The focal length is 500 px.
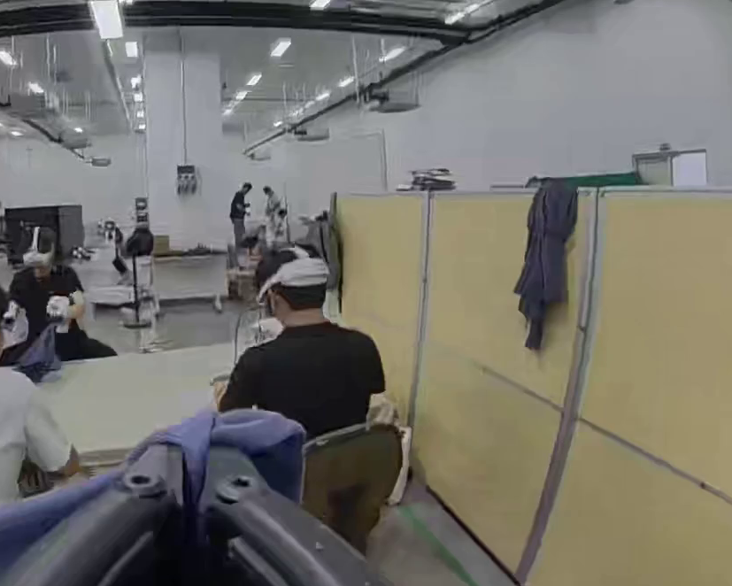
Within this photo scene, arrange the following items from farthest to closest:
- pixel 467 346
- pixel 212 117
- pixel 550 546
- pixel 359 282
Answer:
pixel 212 117 > pixel 359 282 > pixel 467 346 > pixel 550 546

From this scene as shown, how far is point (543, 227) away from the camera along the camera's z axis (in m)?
1.577

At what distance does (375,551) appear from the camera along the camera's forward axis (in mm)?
1974

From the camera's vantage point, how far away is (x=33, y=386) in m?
0.990

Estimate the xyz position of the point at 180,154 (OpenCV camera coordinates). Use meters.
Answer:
(-2.277, -1.734, 5.804)

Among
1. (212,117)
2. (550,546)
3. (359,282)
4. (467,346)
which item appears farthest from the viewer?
(212,117)

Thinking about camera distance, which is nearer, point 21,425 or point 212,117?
point 21,425

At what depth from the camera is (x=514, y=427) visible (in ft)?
5.968

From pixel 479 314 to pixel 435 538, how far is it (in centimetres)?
96.8

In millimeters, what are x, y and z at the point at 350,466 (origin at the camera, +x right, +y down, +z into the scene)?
(-25, 482, 1373)

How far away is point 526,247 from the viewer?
174.7 cm

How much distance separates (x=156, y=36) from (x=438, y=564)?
628.0 centimetres

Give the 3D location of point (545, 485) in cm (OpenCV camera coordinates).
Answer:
(64.8, 65.3, 164.0)

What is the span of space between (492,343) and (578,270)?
526 mm

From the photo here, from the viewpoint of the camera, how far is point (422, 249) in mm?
2412

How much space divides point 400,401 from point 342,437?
139.6 centimetres

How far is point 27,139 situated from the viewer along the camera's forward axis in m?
5.530

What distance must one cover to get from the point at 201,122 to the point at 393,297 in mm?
4412

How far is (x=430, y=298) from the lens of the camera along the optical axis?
7.821ft

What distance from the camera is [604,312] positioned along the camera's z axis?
56.34 inches

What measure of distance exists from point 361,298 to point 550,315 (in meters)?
1.585

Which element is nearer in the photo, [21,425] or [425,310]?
[21,425]

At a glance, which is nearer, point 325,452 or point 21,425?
point 21,425
